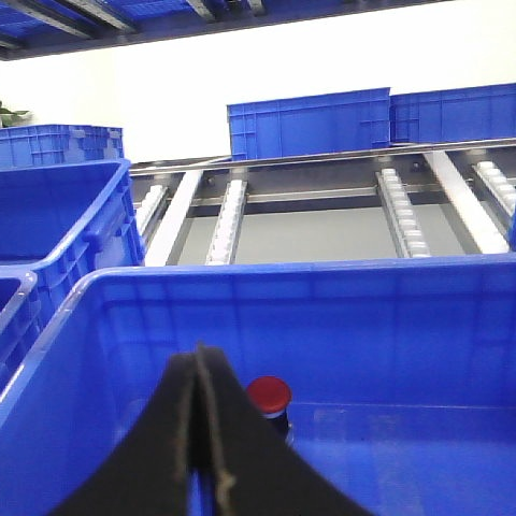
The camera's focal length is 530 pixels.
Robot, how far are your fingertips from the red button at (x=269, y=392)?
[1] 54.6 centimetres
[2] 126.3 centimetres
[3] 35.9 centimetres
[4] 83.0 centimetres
3
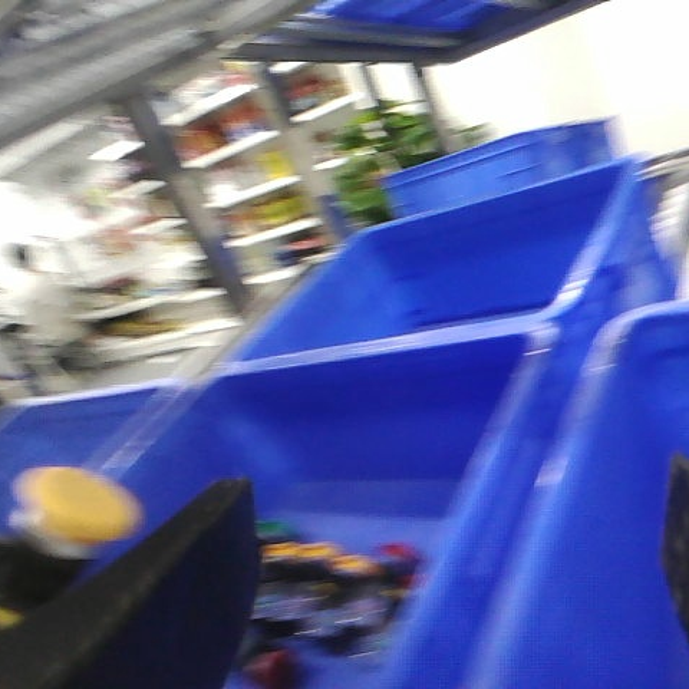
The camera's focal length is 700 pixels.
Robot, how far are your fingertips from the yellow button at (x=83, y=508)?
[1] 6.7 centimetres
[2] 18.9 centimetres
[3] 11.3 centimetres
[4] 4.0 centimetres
2
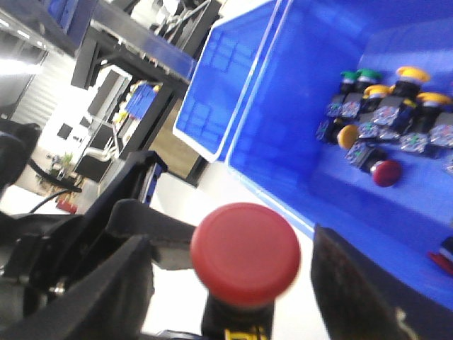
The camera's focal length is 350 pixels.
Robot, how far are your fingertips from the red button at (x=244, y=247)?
0.5 centimetres
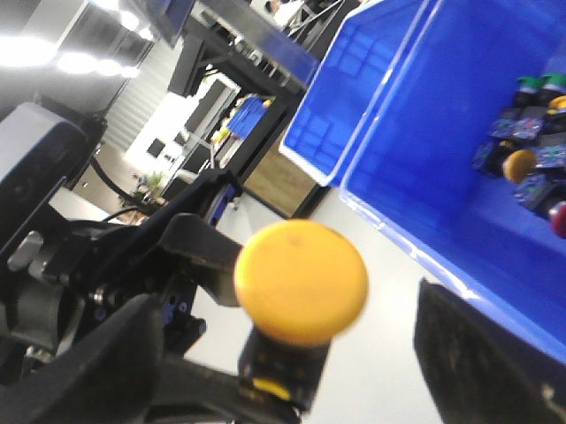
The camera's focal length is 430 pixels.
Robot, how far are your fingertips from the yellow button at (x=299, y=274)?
1.3 centimetres
